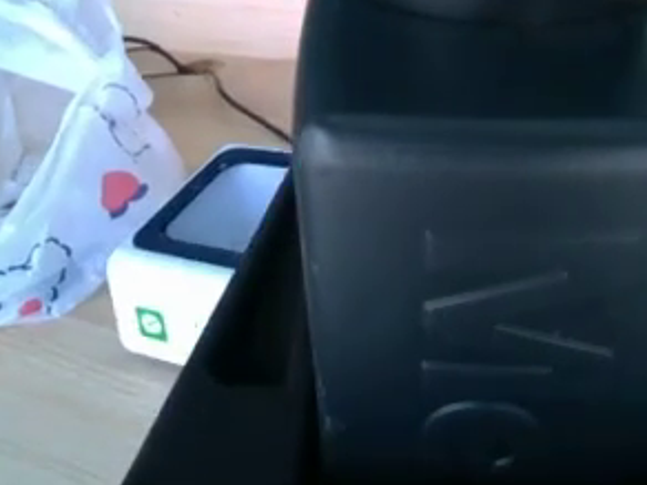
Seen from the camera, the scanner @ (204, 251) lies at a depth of 343 mm.
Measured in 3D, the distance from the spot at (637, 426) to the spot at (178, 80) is 714 mm.
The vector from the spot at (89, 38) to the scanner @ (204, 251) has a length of 249 mm.
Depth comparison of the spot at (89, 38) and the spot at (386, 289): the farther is the spot at (89, 38).
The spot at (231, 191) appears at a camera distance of 382 mm.
